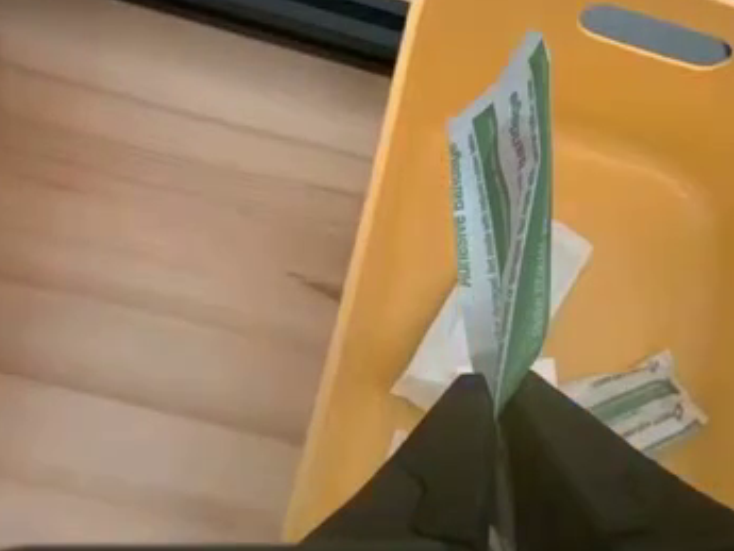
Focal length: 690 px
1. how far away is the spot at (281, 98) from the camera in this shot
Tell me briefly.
Around 24.5 centimetres.
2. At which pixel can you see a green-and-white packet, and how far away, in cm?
(501, 245), 11.2 centimetres
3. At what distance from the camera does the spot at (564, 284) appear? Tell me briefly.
Roughly 23.4 centimetres from the viewpoint.
